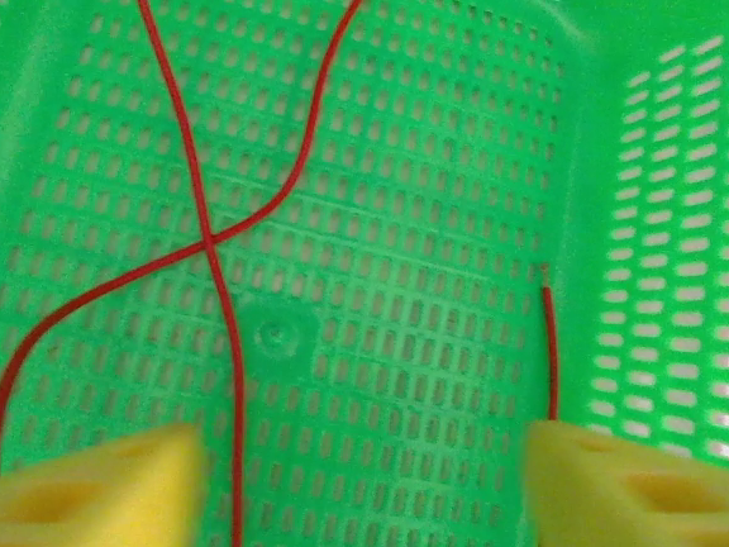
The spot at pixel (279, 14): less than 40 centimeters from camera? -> Yes.
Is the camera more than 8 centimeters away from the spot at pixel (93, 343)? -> Yes.
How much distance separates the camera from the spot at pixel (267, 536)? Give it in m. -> I'd estimate 0.150 meters.
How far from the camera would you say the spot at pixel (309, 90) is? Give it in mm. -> It's 169 millimeters away.
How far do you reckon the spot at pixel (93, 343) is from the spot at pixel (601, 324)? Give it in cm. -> Just about 16.1 centimeters.
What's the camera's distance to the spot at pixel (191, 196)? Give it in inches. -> Somewhere near 6.2 inches.
